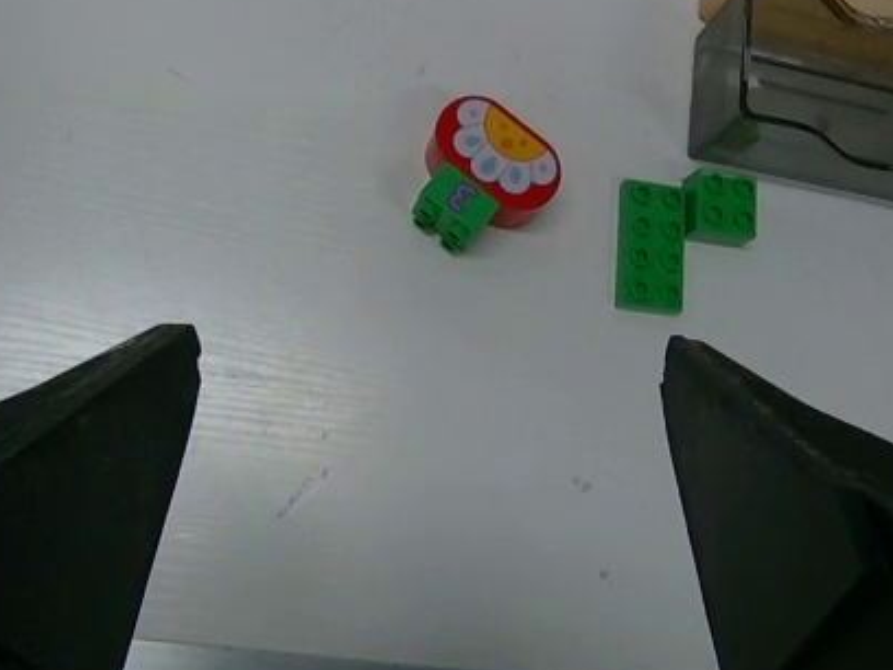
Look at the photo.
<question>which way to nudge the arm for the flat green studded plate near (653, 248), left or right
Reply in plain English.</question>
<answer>Relative to the gripper, the flat green studded plate near (653, 248) is on the right.</answer>
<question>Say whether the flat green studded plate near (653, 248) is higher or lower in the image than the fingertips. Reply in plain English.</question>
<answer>The flat green studded plate near (653, 248) is higher in the image.</answer>
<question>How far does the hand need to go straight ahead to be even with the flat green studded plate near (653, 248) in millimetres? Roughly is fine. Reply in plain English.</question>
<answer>Counting only the direction the gripper points, the flat green studded plate near (653, 248) is ahead of the jaw tips by 186 mm.</answer>
